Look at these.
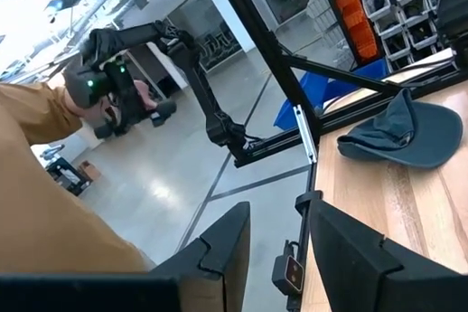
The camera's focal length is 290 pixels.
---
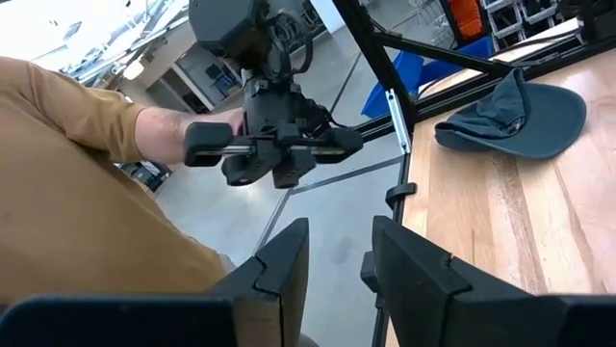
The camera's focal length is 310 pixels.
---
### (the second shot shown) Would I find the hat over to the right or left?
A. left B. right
B

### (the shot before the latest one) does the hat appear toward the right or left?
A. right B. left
A

